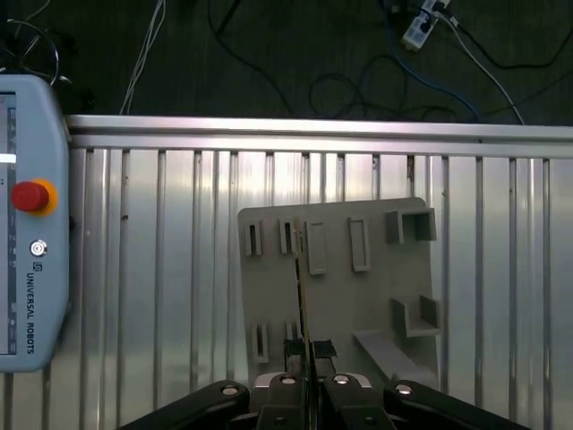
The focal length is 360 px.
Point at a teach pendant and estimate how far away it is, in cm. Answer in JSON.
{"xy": [28, 233], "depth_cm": 34.5}
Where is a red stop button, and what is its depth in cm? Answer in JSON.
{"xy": [29, 194], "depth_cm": 32.7}
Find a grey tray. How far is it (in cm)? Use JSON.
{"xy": [358, 295], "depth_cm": 38.6}
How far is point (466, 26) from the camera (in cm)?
127.7
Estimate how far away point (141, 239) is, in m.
0.389
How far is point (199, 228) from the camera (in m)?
0.392
